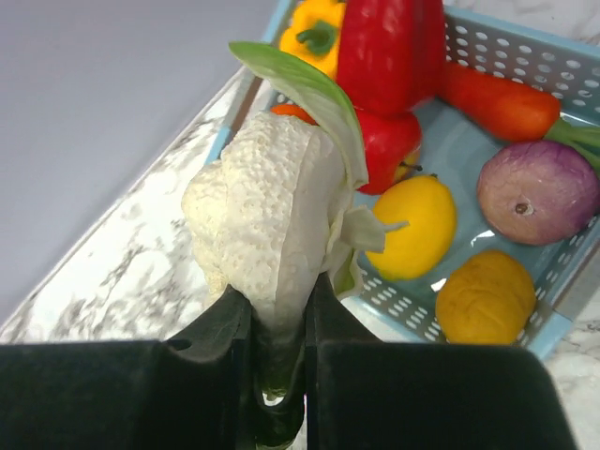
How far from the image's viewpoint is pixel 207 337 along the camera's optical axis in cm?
7.9

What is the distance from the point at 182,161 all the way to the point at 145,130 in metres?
0.056

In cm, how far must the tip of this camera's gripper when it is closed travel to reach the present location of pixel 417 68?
17.4

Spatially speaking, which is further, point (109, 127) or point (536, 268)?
point (109, 127)

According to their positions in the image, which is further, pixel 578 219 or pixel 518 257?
pixel 518 257

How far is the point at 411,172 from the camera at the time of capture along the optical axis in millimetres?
320

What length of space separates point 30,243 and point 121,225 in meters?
0.130

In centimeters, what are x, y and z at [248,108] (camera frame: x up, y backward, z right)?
(10.7, -33.1, -4.8)

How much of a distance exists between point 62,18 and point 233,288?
0.329 meters

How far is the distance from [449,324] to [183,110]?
0.386 m

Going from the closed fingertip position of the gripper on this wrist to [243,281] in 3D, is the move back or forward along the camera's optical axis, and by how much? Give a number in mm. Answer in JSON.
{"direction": "back", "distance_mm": 49}

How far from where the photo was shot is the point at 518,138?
0.269 m

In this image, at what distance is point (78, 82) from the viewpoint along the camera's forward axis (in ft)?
1.164

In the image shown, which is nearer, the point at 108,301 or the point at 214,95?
the point at 214,95

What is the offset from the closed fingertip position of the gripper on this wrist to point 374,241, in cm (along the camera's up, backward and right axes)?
(1.4, -0.8, 3.7)

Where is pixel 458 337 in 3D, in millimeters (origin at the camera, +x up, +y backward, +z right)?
(-71, -235, 100)

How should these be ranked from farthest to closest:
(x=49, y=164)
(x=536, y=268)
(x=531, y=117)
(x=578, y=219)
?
1. (x=49, y=164)
2. (x=536, y=268)
3. (x=531, y=117)
4. (x=578, y=219)

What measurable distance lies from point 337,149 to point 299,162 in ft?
0.062

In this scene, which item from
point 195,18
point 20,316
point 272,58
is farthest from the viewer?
point 20,316

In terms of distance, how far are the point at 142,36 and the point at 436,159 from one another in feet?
0.990

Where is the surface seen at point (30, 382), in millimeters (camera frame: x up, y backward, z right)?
(-13, -32, -24)

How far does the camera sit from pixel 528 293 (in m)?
0.237

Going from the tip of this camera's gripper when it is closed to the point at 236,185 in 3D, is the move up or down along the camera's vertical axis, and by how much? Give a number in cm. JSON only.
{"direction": "up", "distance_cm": 3.2}

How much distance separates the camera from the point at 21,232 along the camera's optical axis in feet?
1.577

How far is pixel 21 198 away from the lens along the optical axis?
17.13 inches

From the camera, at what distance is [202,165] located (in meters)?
0.452

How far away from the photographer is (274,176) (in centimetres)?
10.9
